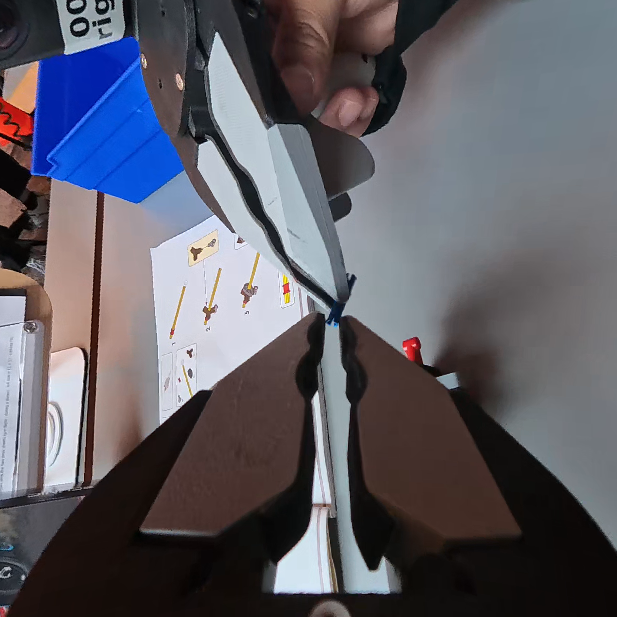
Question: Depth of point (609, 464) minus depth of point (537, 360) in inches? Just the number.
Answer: -1.2

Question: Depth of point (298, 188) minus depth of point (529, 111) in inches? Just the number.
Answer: -3.4

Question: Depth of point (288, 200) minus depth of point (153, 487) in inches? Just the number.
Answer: 3.0

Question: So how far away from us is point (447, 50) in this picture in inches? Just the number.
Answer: 10.8

